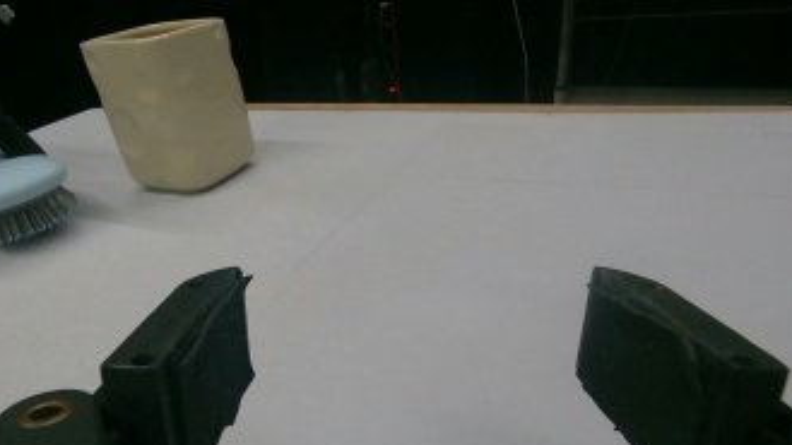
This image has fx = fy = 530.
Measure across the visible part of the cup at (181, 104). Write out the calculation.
Actual size ~ 9.6 cm
Edge pixels: (108, 124), (238, 90)
Size in the image = sqrt((238 - 108)**2 + (124 - 90)**2) = 134 px
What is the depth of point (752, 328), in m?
0.199
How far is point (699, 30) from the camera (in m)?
1.300
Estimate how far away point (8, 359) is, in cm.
24.0
